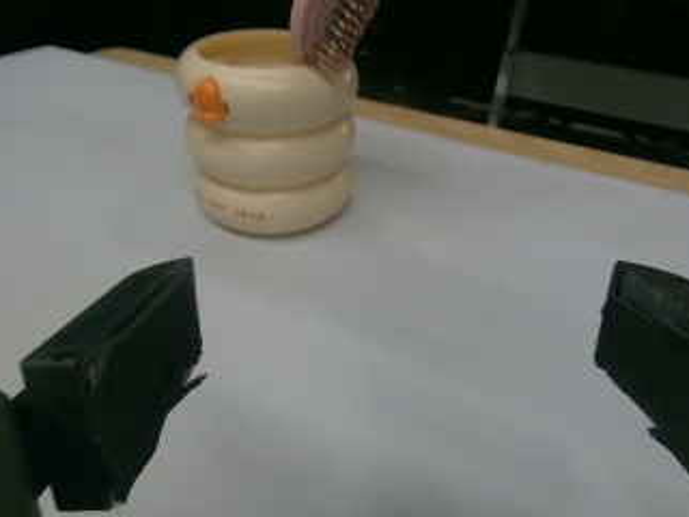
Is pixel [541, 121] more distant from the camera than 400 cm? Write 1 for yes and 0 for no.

0

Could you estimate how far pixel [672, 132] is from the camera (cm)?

167.0 cm

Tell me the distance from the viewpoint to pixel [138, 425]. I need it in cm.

7.0 cm

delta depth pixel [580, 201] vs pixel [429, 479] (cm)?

16.1 cm

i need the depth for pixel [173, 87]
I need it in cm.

49.0 cm

